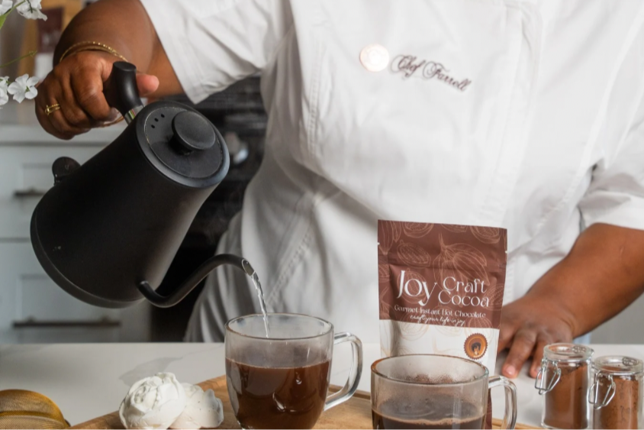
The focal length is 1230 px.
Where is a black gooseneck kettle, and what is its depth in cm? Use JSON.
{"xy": [132, 204], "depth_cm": 104.0}
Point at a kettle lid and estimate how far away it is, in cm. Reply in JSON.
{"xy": [182, 140], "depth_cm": 102.1}
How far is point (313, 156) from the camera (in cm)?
144.9
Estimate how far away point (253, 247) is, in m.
1.58
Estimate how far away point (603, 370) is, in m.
1.08
